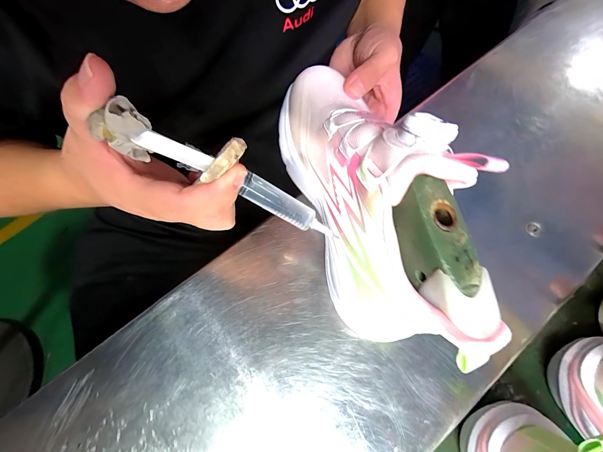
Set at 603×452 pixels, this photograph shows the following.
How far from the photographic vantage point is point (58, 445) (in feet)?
0.703

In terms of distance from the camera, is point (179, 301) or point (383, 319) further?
point (179, 301)

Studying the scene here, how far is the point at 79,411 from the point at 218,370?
11.6cm

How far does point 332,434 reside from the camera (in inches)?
8.56

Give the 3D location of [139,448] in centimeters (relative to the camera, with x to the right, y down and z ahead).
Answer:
(-12.7, 17.5, 21.5)

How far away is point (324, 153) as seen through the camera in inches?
8.23

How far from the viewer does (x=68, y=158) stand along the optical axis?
0.572 feet

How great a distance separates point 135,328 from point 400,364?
0.233m

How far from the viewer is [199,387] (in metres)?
0.231

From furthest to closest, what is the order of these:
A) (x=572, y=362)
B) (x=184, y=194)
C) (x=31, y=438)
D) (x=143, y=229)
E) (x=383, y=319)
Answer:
(x=143, y=229)
(x=572, y=362)
(x=31, y=438)
(x=383, y=319)
(x=184, y=194)

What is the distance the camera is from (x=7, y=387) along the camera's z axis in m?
0.790

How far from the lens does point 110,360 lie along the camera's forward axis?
0.235 metres

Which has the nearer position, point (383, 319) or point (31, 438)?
point (383, 319)

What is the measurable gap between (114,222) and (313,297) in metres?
0.364

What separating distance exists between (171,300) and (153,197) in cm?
13.0

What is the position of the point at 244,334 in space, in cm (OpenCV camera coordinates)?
(-5.1, 9.7, 24.5)

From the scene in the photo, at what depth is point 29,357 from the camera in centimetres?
81.8

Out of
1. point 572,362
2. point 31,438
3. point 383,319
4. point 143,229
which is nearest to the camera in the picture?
point 383,319

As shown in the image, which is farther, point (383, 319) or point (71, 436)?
point (71, 436)

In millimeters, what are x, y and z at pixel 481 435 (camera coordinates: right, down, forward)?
(141, 164, 219)

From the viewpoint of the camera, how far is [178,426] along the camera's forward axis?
0.723ft

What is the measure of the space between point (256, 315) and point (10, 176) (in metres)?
0.225
